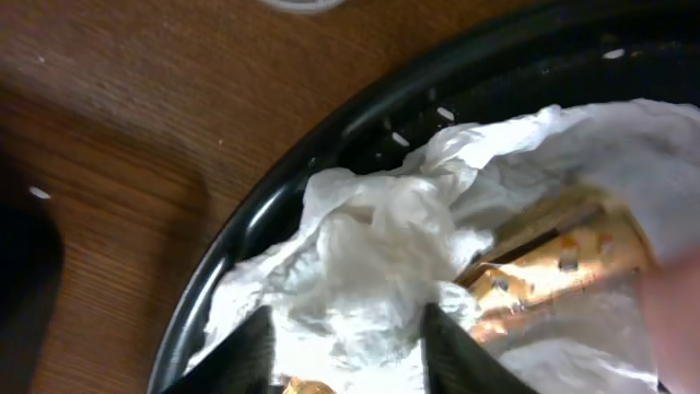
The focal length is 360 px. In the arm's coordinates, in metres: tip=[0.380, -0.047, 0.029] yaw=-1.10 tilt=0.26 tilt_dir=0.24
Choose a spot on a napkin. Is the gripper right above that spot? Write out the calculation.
Napkin: at (382, 236)
Going straight down, the gripper lands at: (347, 323)
Gap right in the picture ≈ 0.008 m
Gap up in the picture ≈ 0.025 m
Picture right, in the arm's axes = (cos(yaw), sin(yaw)) = (cos(-1.10), sin(-1.10)) = (0.454, -0.891)
Picture up, in the arm's axes = (-sin(yaw), cos(yaw)) = (0.891, 0.454)
Move = gap right × picture right + gap up × picture up = 0.008 × (0.454, -0.891) + 0.025 × (0.891, 0.454) = (0.026, 0.004) m
New position = tip + move = (0.380, -0.047) + (0.026, 0.004) = (0.406, -0.043) m
Distance to move = √(0.026² + 0.004²) = 0.026 m
Lined up (within 0.02 m)? 0.026 ≥ 0.02, so no
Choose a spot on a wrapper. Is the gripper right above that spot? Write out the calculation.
Wrapper: at (552, 268)
Going straight down, the gripper lands at: (347, 323)
Gap right in the picture ≈ 0.057 m
Gap up in the picture ≈ 0.013 m
Picture right, in the arm's axes = (cos(yaw), sin(yaw)) = (cos(-1.10), sin(-1.10)) = (0.454, -0.891)
Picture up, in the arm's axes = (-sin(yaw), cos(yaw)) = (0.891, 0.454)
Move = gap right × picture right + gap up × picture up = 0.057 × (0.454, -0.891) + 0.013 × (0.891, 0.454) = (0.037, -0.045) m
New position = tip + move = (0.380, -0.047) + (0.037, -0.045) = (0.417, -0.092) m
Distance to move = √(0.037² + (-0.045)²) = 0.058 m
Lined up (within 0.02 m)? 0.058 ≥ 0.02, so no
